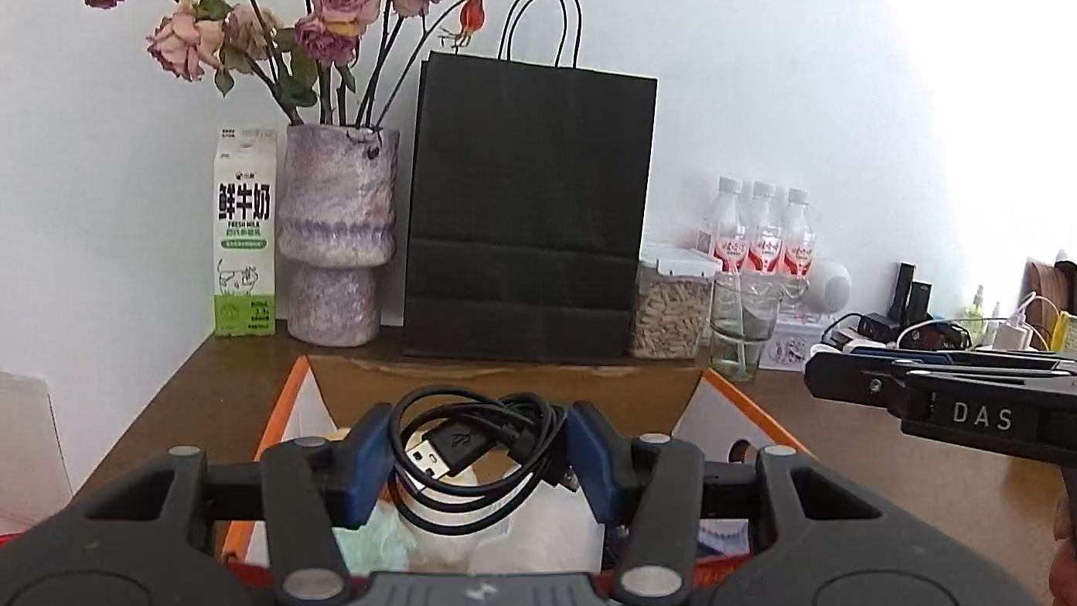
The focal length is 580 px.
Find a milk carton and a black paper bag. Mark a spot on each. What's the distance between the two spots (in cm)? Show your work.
Milk carton: at (246, 161), depth ≈ 59.1 cm
Black paper bag: at (529, 172), depth ≈ 61.4 cm
Offset across the image ≈ 31.1 cm
Depth offset = 61.4 − 59.1 = 2.3 cm
Straight-line distance = √(offset across the image² + depth offset²) = √(31.1² + 2.3²) = 31.2 cm
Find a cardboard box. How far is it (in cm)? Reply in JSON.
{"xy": [327, 392], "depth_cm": 42.5}
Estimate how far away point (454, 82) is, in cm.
59.2
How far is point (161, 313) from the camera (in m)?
0.710
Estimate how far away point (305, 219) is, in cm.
58.7
